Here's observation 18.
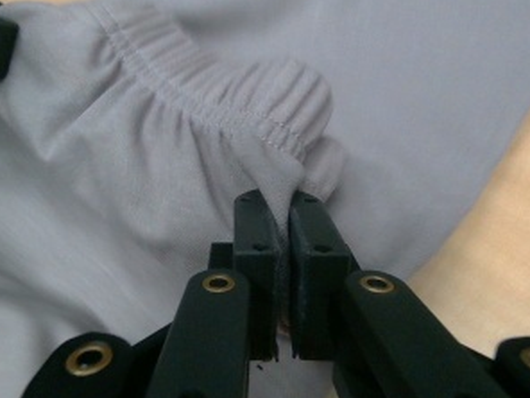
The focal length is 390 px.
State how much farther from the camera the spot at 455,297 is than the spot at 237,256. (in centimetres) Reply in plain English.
by 5.2 cm
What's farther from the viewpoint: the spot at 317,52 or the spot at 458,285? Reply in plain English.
I think the spot at 317,52.
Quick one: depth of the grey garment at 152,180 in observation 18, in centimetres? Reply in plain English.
11.7 cm from the camera.
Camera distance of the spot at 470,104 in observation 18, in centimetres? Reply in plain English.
I'd estimate 17.8 cm.
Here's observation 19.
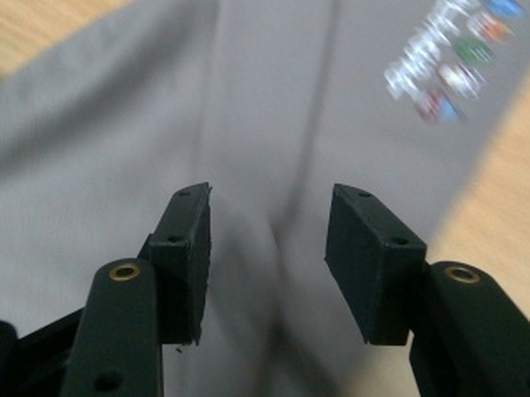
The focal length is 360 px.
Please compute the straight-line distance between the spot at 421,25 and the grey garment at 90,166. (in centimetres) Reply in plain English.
They're about 18.8 cm apart.
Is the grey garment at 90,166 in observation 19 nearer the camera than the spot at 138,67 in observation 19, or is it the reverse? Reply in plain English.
That's the grey garment at 90,166 in observation 19.
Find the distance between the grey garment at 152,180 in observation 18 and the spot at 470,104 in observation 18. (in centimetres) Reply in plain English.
Estimated: 14.2 cm.
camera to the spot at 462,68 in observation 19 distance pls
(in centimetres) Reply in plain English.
Approximately 18.9 cm.
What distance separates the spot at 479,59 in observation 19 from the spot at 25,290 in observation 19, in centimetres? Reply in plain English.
Straight line: 22.7 cm.
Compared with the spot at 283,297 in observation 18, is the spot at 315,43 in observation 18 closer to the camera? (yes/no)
no
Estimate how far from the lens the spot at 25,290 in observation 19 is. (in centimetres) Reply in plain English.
Estimated at 10.5 cm.
